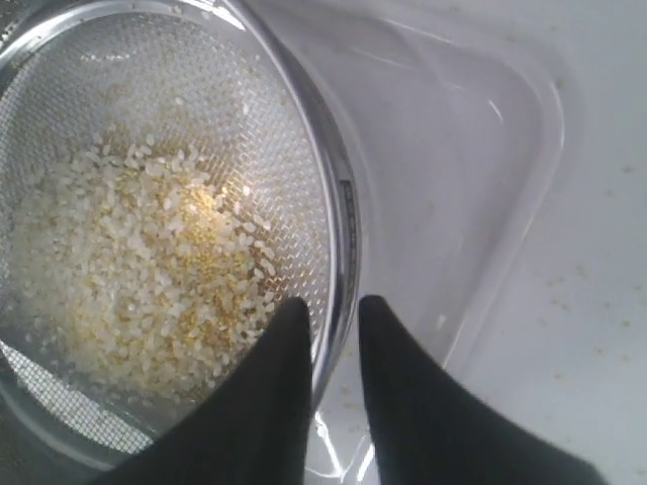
**Question:** Give me the in-plane correction for aiming the gripper at the tray at (475, 151). Reply in plain English.
**Answer:** Relative to where the gripper currently aims, the tray at (475, 151) lies 51 mm right and 36 mm up.

